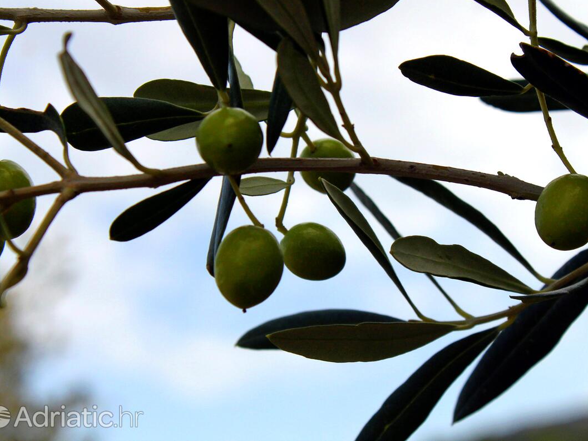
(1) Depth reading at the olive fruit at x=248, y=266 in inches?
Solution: 9.5 inches
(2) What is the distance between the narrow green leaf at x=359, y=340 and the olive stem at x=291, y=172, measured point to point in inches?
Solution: 2.4 inches
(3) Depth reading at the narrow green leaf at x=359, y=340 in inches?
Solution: 10.2 inches
